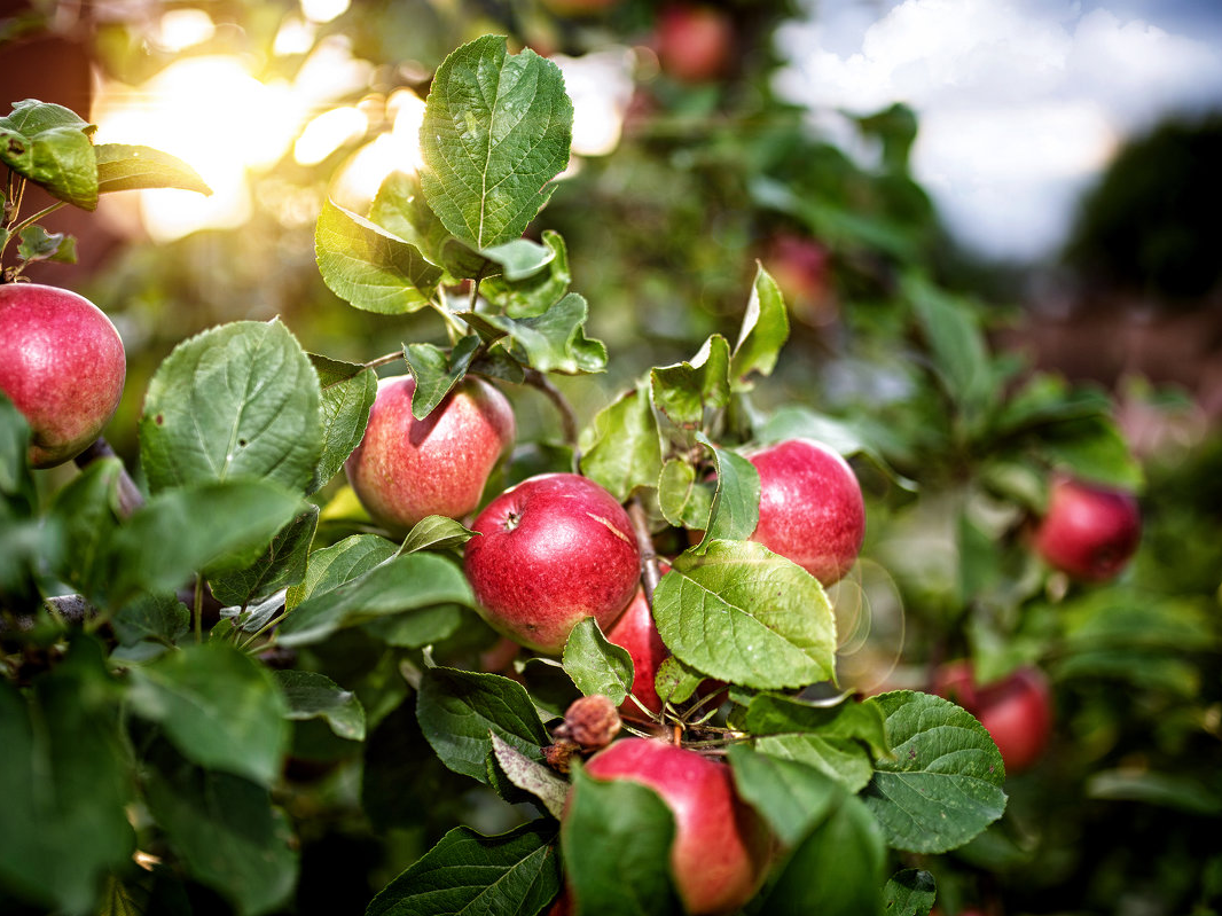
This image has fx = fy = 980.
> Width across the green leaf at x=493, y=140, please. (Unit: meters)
0.058 metres
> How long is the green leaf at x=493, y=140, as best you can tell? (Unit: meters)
0.081 metres
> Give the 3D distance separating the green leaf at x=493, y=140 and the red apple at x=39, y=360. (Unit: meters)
0.185 metres
